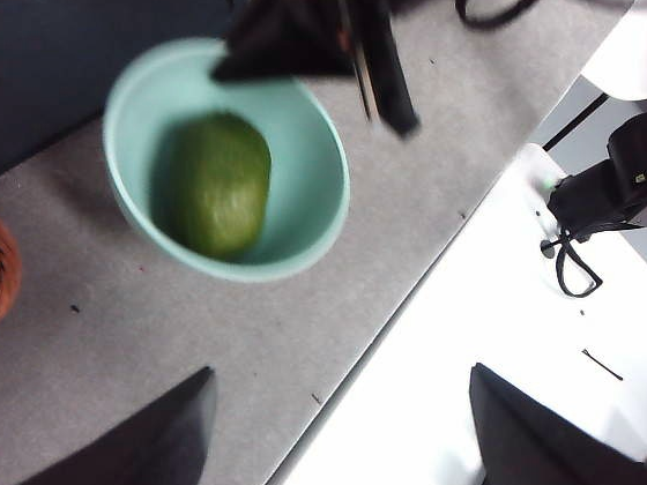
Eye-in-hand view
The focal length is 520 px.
farther from camera: the avocado @ x=222, y=186 or pixel x=62, y=80? Tell me briefly.
Answer:
Pixel x=62, y=80, I'd say.
Say the depth of pixel x=49, y=315. Give it in cm. Answer in a sentence.
Answer:
I'd say 29.6 centimetres.
Would pixel x=444, y=479 be farther from the viewpoint than pixel x=478, y=411? Reply YES or NO.
Answer:
YES
Find the distance between pixel x=54, y=291 and the camera. Give it in cm. Tell me briefly.
Answer:
Depth: 30.2 centimetres.
What's the distance from my viewpoint to pixel x=395, y=71? Give it in cm. Answer in a sentence.
Answer:
Pixel x=395, y=71 sits about 23.6 centimetres away.
Please report the distance between the lens and pixel x=157, y=366. Give it in cm. Tell me briefly.
Answer:
About 31.2 centimetres.
